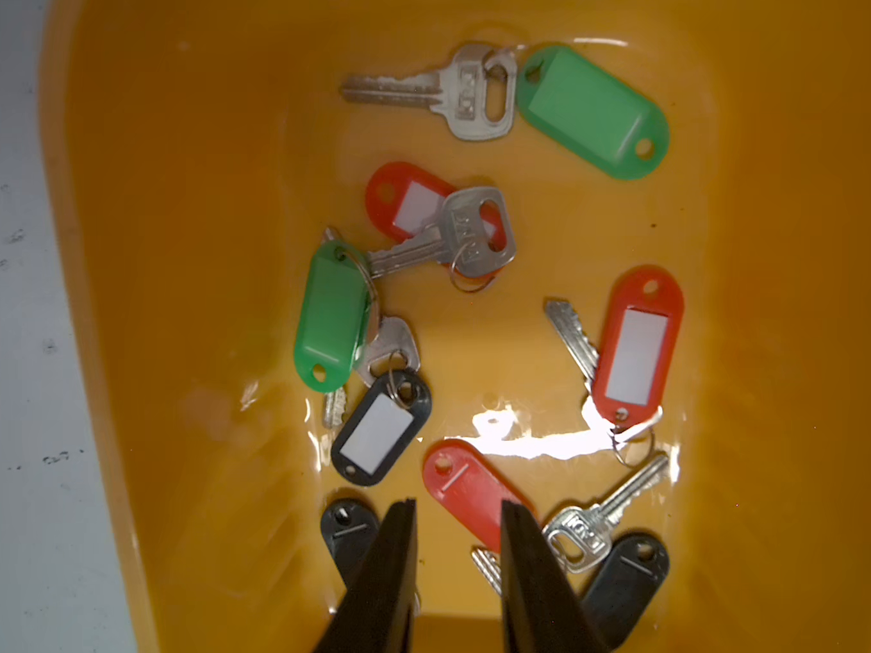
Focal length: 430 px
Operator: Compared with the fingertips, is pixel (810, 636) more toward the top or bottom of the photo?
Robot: Bottom
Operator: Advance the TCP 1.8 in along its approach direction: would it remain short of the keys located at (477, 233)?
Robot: Yep
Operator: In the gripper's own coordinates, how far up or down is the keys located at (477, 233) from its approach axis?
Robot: Up by 1.6 in
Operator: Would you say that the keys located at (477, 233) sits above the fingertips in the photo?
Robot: Yep
